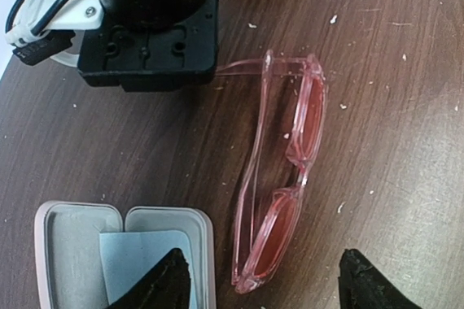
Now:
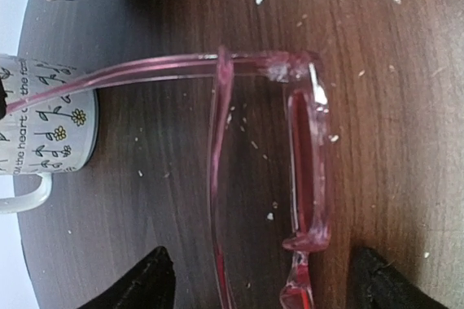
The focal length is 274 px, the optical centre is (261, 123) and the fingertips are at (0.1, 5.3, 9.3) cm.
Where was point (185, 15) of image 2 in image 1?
[281, 3]
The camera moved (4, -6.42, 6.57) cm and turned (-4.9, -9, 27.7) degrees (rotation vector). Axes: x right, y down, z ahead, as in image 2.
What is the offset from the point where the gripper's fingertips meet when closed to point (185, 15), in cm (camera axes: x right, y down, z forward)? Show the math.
Same point in image 1: (281, 3)
Lens distortion: large, but it mostly cancels out here
Without the rotation = (281, 3) rotated by (4.9, 9, -27.7) degrees = (258, -32)
Shift in x = 258 - 185 = 73 px
Pixels from centre = 258 - 261 = -3 px
Depth = (focal length · move right - pixels from centre · move ahead) / shift = (274 · 4 - (-3) · 6.57) / 73 = (1096 - (-19.71)) / 73 = 1115.71 / 73 = 15.3 cm
Right of the camera ≈ -4.6 cm
Down from the camera ≈ -6.5 cm
From the fingertips = (right, down, depth) - fingertips = (-4.6, -6.5, 15.3) - (0.1, 5.3, 9.3) = (-4.7, -11.8, 6.0) cm
Is that point where the fingertips would close? no
